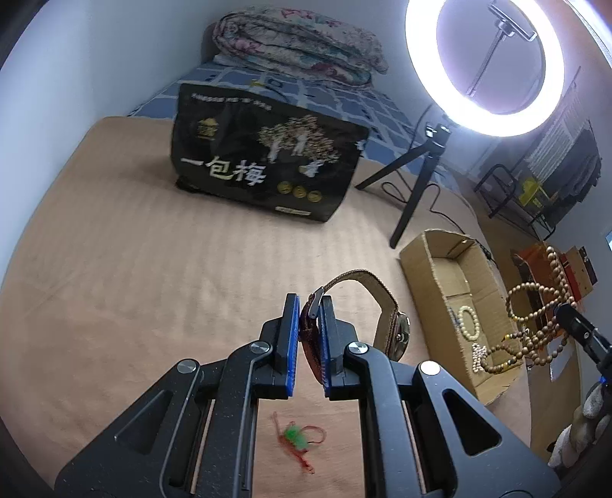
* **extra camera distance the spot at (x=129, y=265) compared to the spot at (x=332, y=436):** 3.4 cm.
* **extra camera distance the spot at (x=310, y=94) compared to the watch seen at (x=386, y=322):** 61.1 cm.
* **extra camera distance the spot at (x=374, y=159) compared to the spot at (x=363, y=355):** 47.5 cm.
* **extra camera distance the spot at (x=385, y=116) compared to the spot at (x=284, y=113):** 63.9 cm.
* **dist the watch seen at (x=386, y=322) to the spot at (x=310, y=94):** 83.7 cm.
